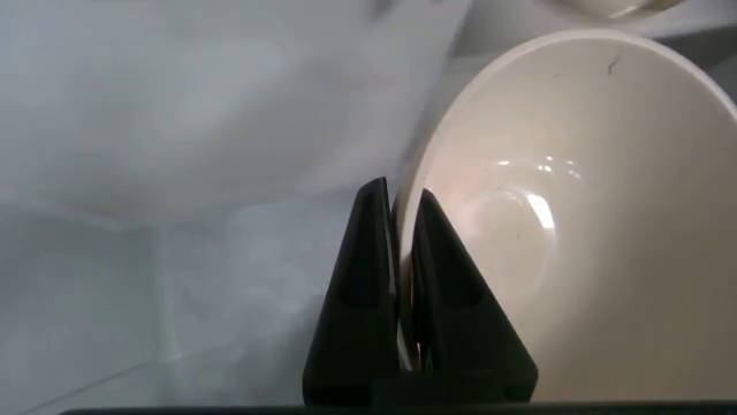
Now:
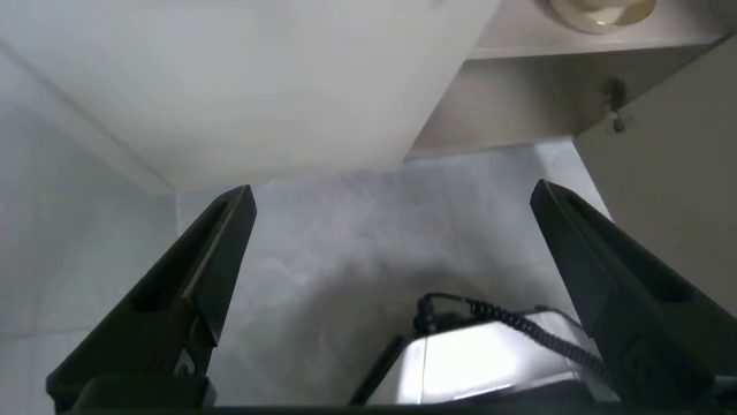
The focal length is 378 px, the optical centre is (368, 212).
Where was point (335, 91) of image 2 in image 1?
[277, 128]
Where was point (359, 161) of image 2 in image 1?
[344, 182]
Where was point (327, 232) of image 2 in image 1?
[320, 254]
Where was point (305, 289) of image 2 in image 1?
[298, 318]
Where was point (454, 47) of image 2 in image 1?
[417, 66]
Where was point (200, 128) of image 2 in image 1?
[129, 178]
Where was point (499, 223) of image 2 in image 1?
hidden
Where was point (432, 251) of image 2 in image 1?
hidden
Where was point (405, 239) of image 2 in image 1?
hidden
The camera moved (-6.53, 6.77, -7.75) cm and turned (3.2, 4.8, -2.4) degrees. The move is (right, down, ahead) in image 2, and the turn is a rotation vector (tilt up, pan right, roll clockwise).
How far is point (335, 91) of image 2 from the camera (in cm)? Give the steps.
In image 1: (277, 128)
Lens distortion: small
Corrected for the turn = (277, 128) rotated by (-3.2, -4.8, 2.4) degrees = (247, 144)
Disparity in x = 247 - 335 = -88 px
Pixels from centre = 247 - 368 = -121 px
Depth = (focal length × move right - pixels from centre × move ahead) / disparity = (378 × (-6.53) - (-121) × (-7.75)) / (-88) = (-2468.34 - 937.75) / (-88) = -3406.09 / (-88) = 38.7 cm
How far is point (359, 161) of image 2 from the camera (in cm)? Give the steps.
In image 1: (344, 182)
Lens distortion: small
Corrected for the turn = (344, 182) rotated by (-3.2, -4.8, 2.4) degrees = (313, 201)
Disparity in x = 313 - 359 = -46 px
Pixels from centre = 313 - 368 = -55 px
Depth = (focal length × move right - pixels from centre × move ahead) / disparity = (378 × (-6.53) - (-55) × (-7.75)) / (-46) = (-2468.34 - 426.25) / (-46) = -2894.59 / (-46) = 62.9 cm
